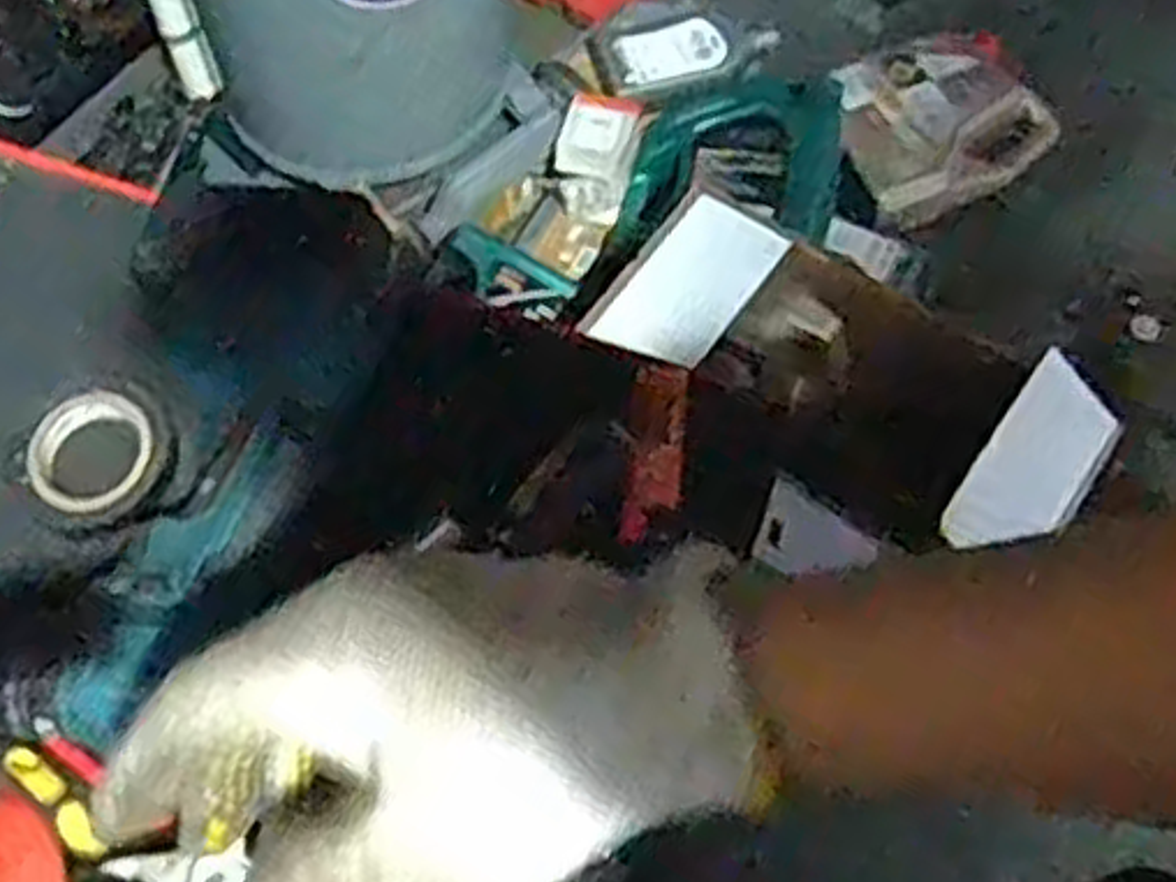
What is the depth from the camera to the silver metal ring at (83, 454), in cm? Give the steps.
Edge pixels: (23, 454), (157, 454)
True size parallel to the image plane ~ 6.0 cm
Size in pixels = 157 - 23 = 134 px
Focal length ~ 1380 px
Depth = focal length * true size / size in pixels = 1380 * 6.0 / 134 = 61.8 cm
